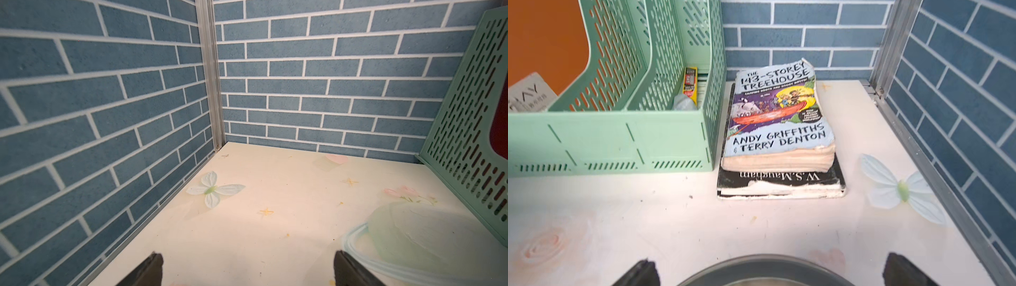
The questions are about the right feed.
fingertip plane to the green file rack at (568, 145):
18 centimeters
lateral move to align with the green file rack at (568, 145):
left 24 centimeters
